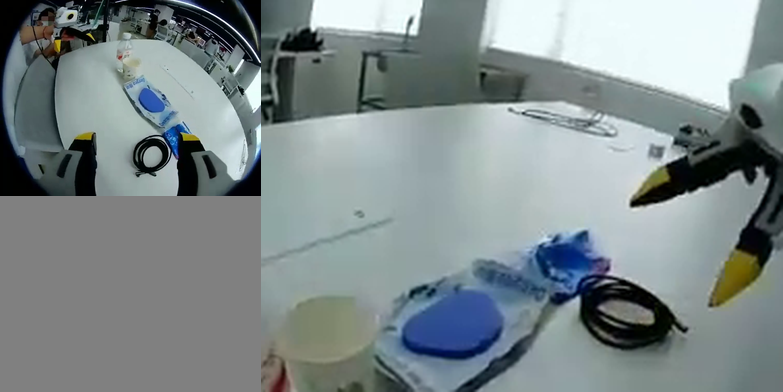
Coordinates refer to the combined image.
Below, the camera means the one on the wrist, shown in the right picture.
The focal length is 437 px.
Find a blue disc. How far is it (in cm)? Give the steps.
Location: (454, 326)
Edge pixels: (408, 318), (501, 329)
Size in the image = sqrt((501 - 408)^2 + (329 - 318)^2) = 94 px
Physical size: about 8.8 cm
Depth = focal length * physical size / size in the image = 437 * 8.8 / 94 = 40.9 cm
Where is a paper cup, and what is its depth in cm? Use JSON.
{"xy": [330, 359], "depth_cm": 23.6}
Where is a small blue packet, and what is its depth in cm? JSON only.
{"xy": [568, 258], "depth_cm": 56.2}
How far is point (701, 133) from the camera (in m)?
1.64
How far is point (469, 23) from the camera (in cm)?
281.3
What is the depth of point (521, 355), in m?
0.40
